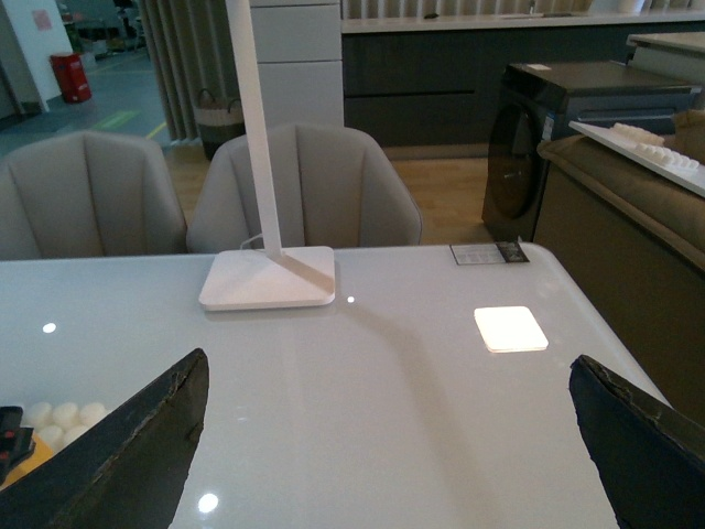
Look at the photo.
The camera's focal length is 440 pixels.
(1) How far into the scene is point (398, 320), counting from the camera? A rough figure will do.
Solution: Approximately 70 cm.
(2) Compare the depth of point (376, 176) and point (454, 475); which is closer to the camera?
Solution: Point (454, 475).
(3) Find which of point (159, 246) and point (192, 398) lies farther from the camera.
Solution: Point (159, 246).
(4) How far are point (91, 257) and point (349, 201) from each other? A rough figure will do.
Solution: Approximately 63 cm.
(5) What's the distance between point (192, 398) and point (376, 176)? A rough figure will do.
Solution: Approximately 95 cm.
